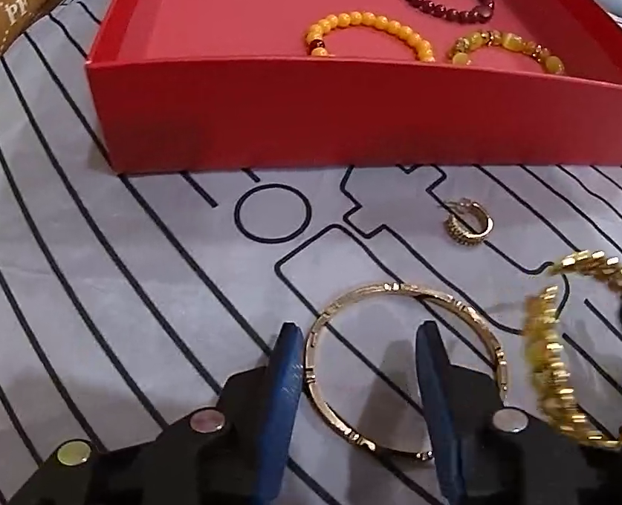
Find the shallow red cardboard box. Give the pixel, then the depth in metres. (x=373, y=133), 0.151 m
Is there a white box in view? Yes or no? No
Is a striped grey bedsheet visible? Yes or no? Yes
How far away from the viewer does point (x=30, y=393) sit, in metres? Approximately 0.111 m.
Judging from the image, how far is point (x=130, y=361) from point (x=193, y=132), in metres? Just about 0.073 m.
